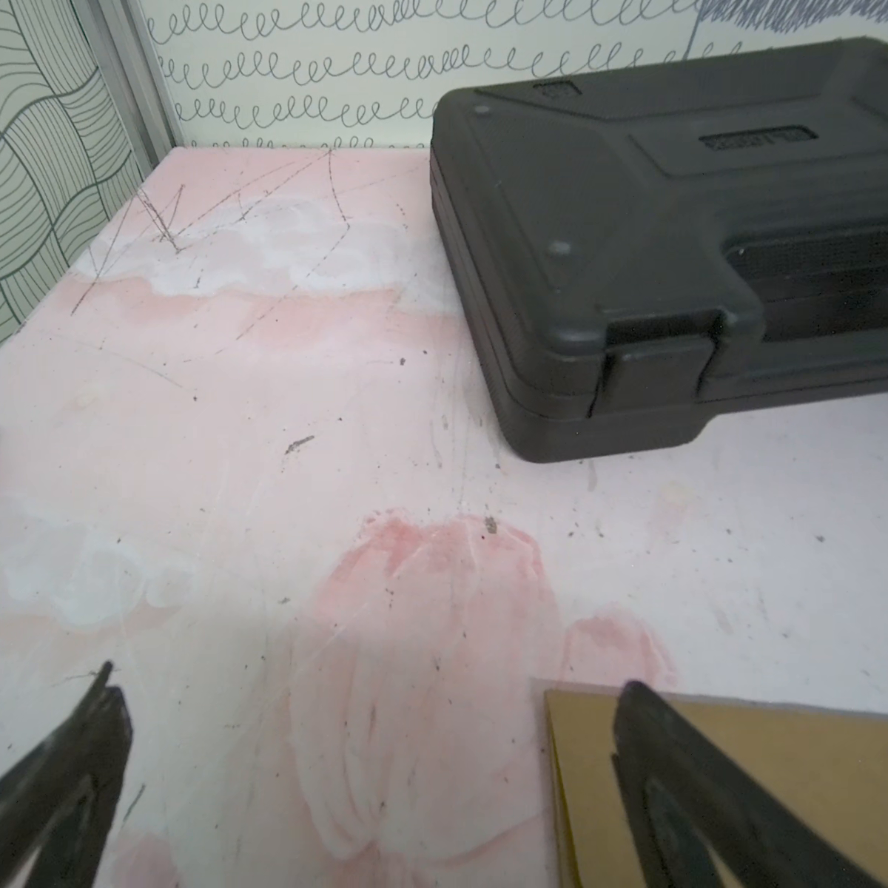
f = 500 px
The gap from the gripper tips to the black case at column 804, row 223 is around 20.3 cm.
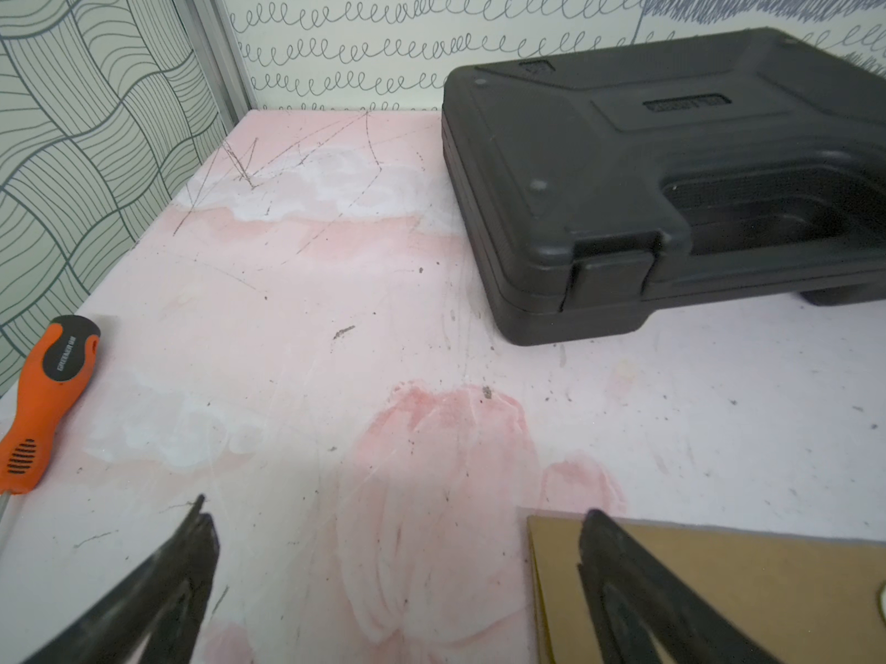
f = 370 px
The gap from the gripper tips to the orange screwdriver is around 19.8 cm.
